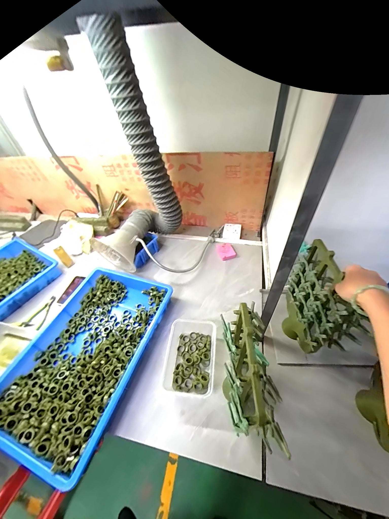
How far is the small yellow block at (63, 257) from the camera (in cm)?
96.5
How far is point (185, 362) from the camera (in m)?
0.62
